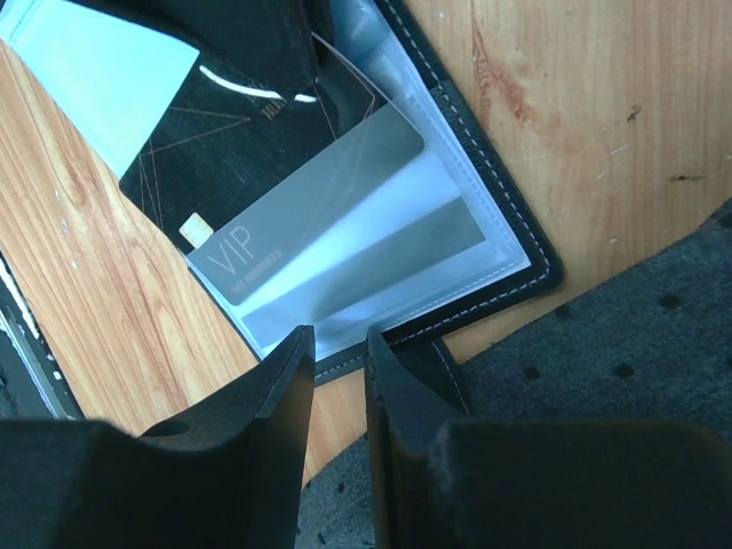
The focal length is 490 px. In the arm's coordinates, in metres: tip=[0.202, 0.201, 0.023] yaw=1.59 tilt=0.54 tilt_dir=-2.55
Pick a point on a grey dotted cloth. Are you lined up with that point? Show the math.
Grey dotted cloth: at (701, 342)
Going straight down, the gripper lands at: (338, 332)
Gap right in the image ~ 0.090 m
Gap up in the image ~ 0.019 m (measured in the arm's xy plane; from this camera angle, the point appears below the landing spot)
Image right, in the arm's axes = (cos(yaw), sin(yaw)) = (cos(1.59), sin(1.59)) = (-0.019, 1.000)
Image up, in the arm's axes = (-sin(yaw), cos(yaw)) = (-1.000, -0.019)
Move = gap right * image right + gap up * image up = 0.090 * (-0.019, 1.000) + 0.019 * (-1.000, -0.019) = (-0.021, 0.090) m
Target = tip + move = (0.202, 0.201) + (-0.021, 0.090) = (0.181, 0.291) m
Distance to move = sqrt((-0.021)**2 + 0.090**2) = 0.092 m
Lined up (within 0.02 m)? 0.092 >= 0.02, so no
